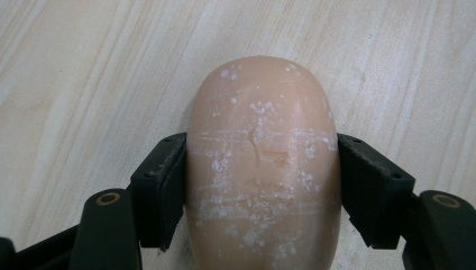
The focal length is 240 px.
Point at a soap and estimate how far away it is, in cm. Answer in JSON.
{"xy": [263, 177], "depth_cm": 7.2}
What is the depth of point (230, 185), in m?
0.073
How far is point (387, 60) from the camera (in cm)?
11.5
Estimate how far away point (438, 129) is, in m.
0.111
